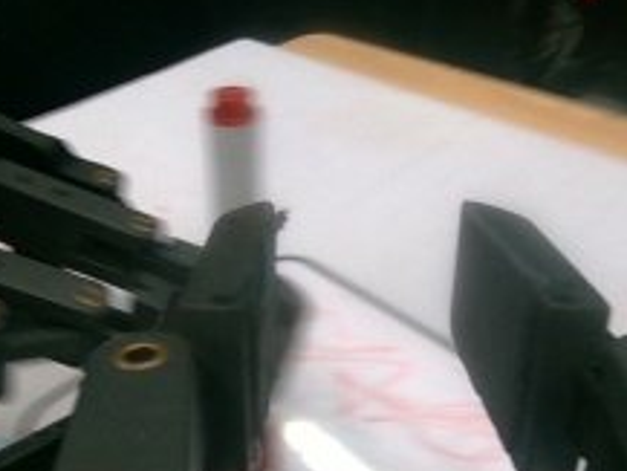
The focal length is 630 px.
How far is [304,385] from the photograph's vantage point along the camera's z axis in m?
0.272

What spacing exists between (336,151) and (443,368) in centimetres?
20.7

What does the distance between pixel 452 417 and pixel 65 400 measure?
166 mm

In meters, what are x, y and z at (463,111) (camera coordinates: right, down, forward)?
(0.115, -0.095, 0.480)

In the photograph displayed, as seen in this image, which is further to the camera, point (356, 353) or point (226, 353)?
point (356, 353)

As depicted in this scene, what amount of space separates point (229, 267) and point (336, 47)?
613 millimetres

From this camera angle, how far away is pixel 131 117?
0.503 meters

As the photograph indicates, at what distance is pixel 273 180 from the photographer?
41.4cm

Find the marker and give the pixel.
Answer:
[229, 166]

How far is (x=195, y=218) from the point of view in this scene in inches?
15.14

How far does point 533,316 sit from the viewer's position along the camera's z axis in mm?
75

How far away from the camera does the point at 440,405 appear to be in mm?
260

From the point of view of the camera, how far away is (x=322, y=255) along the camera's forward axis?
34.8 centimetres

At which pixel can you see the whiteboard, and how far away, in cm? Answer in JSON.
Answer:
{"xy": [385, 391], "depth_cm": 26.8}

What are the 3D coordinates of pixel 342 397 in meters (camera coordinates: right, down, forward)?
(0.012, 0.068, 0.266)

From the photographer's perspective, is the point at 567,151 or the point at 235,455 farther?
the point at 567,151

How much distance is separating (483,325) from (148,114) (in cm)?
45.8

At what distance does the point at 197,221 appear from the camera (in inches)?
14.99

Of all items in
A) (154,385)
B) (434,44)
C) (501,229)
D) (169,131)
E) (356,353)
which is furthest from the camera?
(434,44)
